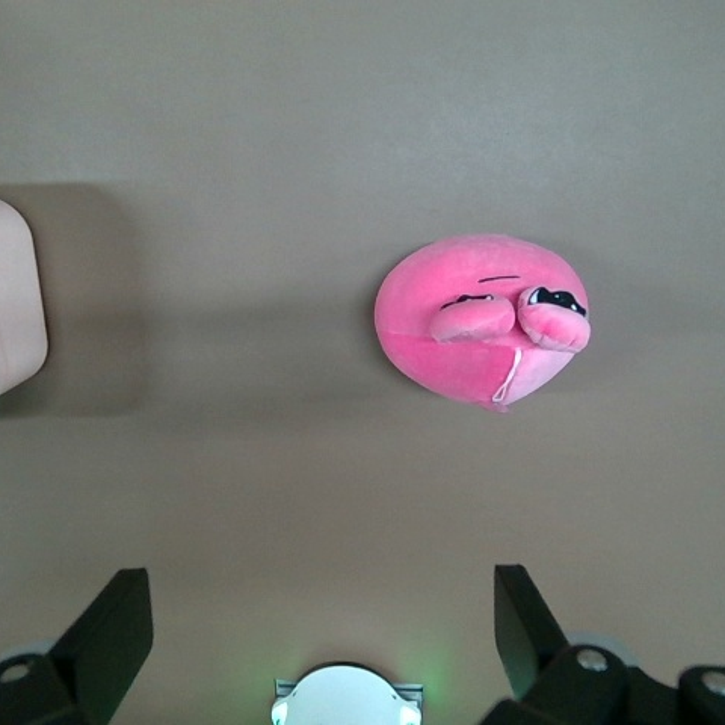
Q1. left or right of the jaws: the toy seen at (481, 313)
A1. right

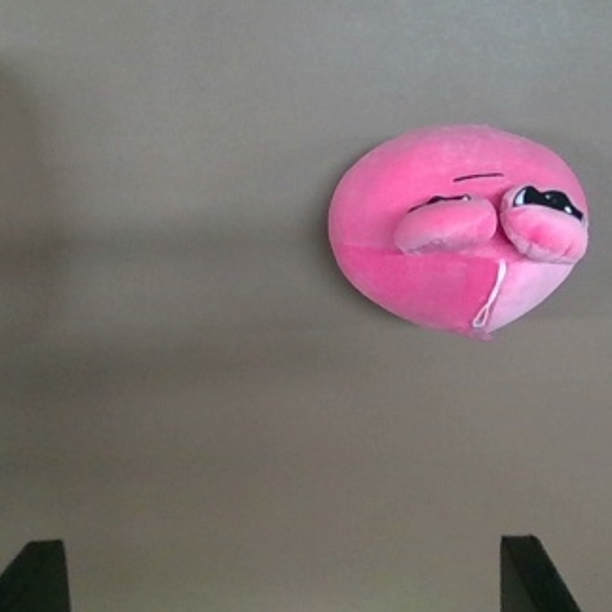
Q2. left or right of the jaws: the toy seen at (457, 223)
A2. right

